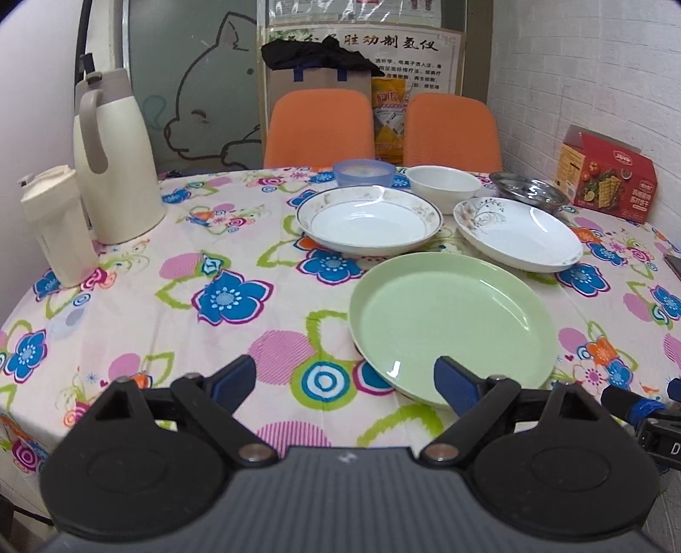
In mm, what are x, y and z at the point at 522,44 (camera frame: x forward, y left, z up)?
(853, -681, 952)

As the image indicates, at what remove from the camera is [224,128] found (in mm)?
1390

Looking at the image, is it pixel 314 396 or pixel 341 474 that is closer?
pixel 341 474

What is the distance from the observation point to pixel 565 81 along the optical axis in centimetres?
69.4

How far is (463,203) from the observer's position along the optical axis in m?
0.409

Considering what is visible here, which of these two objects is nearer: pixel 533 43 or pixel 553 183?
pixel 553 183

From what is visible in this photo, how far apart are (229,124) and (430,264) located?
149.7 cm

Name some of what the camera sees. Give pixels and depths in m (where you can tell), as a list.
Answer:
- gold-rimmed white plate (368, 219): 0.418 m
- white bowl (443, 181)
- cream thermos jug (112, 158): 0.311 m
- cream lidded cup (57, 226)
- large green plate (451, 323): 0.266 m
- steel bowl (526, 189)

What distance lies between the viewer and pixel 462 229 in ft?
1.137

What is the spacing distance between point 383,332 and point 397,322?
0.018m

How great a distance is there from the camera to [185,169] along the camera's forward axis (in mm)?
1493

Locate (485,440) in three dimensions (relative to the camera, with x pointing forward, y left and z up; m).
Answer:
(0.066, -0.033, -0.039)

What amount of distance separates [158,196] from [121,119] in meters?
0.147

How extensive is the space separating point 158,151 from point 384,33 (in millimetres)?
1314

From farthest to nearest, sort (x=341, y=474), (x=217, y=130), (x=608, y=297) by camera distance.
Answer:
(x=217, y=130) → (x=608, y=297) → (x=341, y=474)

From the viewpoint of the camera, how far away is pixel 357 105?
91.3cm

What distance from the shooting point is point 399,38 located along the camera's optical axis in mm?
1116

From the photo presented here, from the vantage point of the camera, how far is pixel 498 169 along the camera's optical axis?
1011 mm
